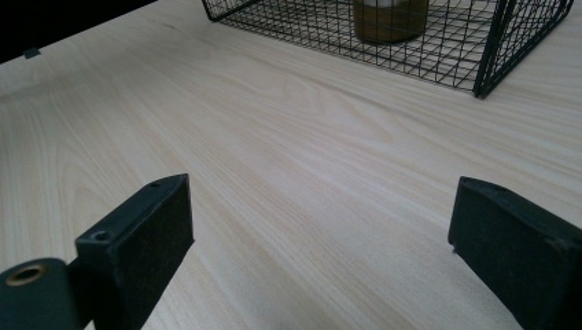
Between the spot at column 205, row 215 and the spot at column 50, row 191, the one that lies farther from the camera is the spot at column 50, row 191.
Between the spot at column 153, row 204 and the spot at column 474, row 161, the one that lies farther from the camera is the spot at column 474, row 161.
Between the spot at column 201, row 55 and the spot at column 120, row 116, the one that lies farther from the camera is the spot at column 201, row 55.
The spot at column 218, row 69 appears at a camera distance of 12.3 inches.
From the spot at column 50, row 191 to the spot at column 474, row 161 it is 11.4 inches.
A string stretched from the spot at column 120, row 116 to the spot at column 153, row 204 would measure 10.0 inches.
